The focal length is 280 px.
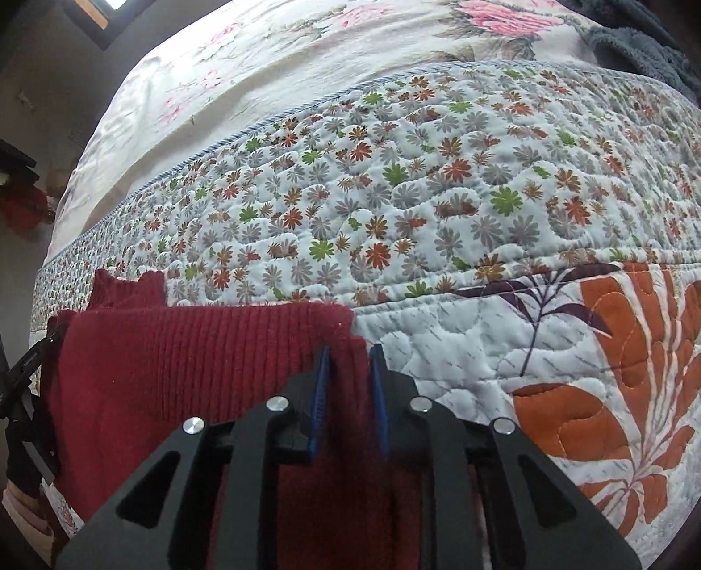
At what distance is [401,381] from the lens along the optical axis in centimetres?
9.0

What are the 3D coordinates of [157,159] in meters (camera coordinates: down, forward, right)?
(-0.146, 0.237, -0.223)

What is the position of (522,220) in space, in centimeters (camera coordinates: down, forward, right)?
(-2.7, 9.8, 7.2)

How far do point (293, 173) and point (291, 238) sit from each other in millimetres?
47

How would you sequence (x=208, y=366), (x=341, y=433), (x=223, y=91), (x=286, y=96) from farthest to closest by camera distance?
(x=223, y=91) > (x=286, y=96) > (x=208, y=366) > (x=341, y=433)

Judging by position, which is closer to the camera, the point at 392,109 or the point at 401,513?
the point at 401,513

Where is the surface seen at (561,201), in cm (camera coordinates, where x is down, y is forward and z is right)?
(-3.6, 8.9, 9.1)

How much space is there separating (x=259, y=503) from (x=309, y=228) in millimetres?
136

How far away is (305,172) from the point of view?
163mm

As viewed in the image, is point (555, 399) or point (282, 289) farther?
point (282, 289)

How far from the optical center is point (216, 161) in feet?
0.647

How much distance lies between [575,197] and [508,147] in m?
0.041

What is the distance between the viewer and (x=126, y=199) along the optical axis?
241 mm

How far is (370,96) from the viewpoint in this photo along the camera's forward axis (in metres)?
0.157

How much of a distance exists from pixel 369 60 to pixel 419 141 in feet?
0.389

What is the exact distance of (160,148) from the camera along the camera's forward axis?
23.7 cm

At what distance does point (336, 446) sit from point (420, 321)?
6.5 cm

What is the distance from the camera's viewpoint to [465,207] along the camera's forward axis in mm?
114

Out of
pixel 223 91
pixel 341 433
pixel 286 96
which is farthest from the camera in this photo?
pixel 223 91

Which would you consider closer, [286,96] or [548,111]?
[548,111]

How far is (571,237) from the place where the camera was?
84 mm

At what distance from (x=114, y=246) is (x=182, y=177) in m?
0.117

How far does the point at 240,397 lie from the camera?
123 mm
